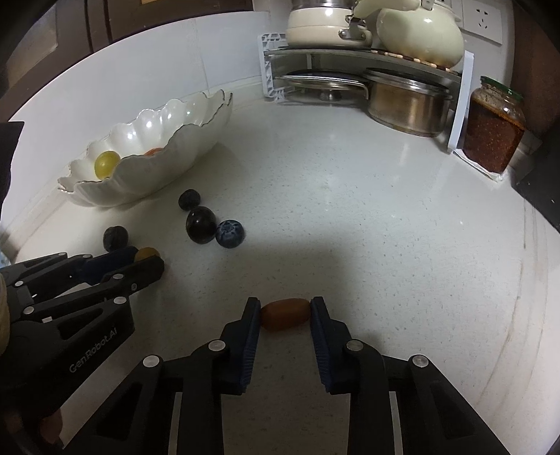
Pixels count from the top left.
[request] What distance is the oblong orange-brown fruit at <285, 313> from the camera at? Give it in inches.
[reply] 4.4 inches.
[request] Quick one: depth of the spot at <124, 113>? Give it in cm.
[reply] 32.2 centimetres.
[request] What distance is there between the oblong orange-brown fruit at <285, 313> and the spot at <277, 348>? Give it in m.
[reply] 0.023 metres.
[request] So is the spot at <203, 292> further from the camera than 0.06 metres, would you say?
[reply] Yes.
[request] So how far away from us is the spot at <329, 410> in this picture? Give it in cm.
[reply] 8.5 centimetres.
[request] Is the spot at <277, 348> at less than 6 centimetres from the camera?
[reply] No.
